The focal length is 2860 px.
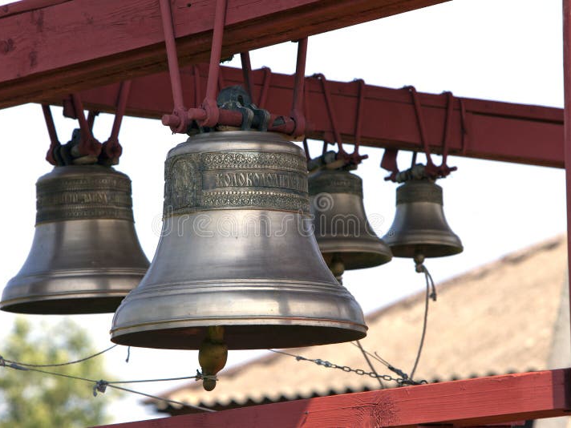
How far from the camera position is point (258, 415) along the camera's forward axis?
274 inches

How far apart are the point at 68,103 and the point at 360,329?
247cm

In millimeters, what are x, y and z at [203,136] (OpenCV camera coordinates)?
(-194, -183, 6769)

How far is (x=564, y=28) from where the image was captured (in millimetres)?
6112

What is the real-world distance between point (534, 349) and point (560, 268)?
14.1 ft

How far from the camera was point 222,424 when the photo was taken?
7.10 m

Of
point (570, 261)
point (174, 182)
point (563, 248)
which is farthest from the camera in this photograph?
point (563, 248)

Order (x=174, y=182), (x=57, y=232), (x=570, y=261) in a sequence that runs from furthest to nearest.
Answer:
(x=57, y=232) → (x=174, y=182) → (x=570, y=261)

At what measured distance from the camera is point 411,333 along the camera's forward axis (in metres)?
24.5

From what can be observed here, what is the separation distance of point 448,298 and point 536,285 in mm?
1518

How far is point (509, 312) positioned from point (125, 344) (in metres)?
16.4

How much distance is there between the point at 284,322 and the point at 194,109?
0.55 metres

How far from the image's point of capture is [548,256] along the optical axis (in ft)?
83.8

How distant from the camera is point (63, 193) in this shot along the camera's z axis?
8.91 metres

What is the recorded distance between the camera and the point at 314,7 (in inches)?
267

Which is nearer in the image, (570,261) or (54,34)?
(570,261)

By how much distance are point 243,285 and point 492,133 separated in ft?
16.8

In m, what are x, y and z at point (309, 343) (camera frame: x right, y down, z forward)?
(0.06, 0.33, 7.34)

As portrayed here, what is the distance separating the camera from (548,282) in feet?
78.0

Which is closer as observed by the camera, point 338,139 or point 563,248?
point 338,139

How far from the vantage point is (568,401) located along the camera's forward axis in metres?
5.97

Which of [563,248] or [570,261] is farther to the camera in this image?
[563,248]

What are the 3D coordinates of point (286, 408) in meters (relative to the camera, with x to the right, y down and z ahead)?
(0.00, 0.47, 6.88)
